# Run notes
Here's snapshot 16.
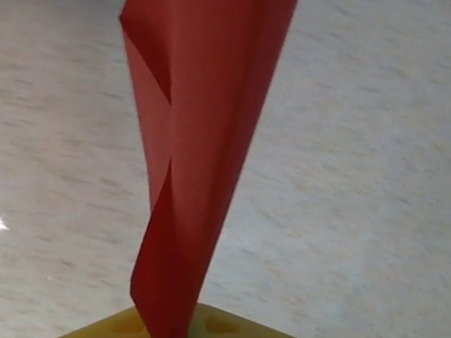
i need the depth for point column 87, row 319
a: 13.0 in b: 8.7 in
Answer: b
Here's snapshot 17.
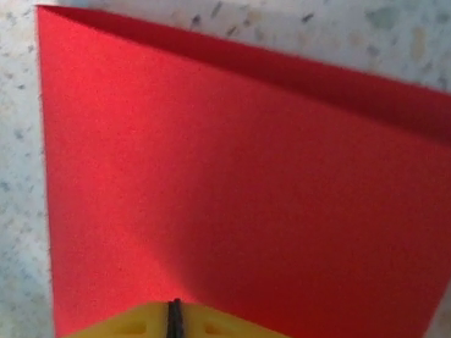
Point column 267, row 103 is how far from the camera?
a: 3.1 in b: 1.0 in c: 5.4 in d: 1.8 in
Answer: a
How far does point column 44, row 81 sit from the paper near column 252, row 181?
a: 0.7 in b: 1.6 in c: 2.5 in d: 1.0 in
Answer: c
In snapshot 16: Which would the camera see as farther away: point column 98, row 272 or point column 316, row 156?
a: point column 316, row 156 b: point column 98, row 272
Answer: a
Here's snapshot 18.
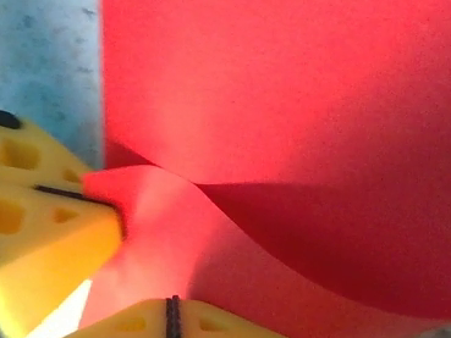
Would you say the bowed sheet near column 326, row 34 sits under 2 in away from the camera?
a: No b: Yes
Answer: a
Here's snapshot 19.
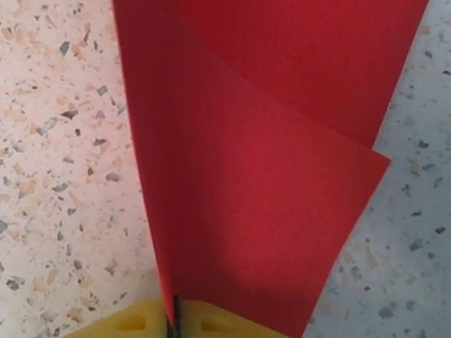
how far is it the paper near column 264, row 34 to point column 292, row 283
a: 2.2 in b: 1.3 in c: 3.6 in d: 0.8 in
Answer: a
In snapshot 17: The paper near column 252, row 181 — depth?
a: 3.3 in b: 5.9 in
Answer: a
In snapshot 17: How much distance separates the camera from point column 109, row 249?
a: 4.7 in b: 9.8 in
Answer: a
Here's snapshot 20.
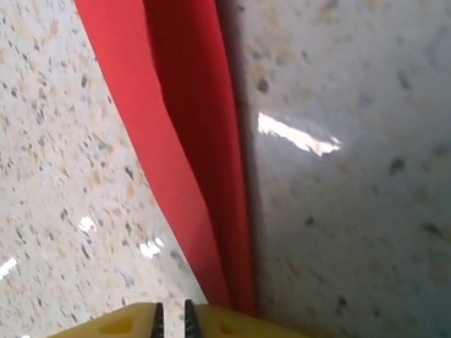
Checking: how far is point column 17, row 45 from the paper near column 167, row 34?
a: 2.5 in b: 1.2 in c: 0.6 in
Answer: a
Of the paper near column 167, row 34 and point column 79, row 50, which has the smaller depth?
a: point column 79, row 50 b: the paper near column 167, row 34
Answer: b
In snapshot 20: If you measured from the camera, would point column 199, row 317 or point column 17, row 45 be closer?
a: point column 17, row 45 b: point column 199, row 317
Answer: b
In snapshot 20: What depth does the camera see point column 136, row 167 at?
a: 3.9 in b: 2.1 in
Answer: a
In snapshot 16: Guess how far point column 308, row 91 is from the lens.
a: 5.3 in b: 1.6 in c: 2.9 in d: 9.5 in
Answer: d
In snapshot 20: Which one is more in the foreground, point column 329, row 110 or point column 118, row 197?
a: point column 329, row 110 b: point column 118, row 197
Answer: a
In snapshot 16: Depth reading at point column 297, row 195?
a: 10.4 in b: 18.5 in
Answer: a
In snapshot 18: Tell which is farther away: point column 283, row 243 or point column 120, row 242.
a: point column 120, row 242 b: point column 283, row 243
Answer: a
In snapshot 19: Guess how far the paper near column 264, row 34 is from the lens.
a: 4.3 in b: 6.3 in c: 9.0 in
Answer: a
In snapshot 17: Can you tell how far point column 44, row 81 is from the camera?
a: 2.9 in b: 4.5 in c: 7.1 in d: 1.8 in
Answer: b
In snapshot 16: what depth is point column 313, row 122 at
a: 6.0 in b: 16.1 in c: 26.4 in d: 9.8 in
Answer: d
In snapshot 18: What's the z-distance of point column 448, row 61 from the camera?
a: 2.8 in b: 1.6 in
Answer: a
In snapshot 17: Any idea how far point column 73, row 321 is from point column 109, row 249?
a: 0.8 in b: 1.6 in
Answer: b
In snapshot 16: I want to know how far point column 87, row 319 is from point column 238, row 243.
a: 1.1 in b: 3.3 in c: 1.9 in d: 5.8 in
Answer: b
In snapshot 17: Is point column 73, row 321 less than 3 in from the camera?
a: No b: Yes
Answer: a
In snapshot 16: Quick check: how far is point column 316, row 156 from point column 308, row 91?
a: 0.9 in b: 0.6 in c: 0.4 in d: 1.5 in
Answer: d
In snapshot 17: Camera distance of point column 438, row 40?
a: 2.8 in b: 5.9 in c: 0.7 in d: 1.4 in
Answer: a
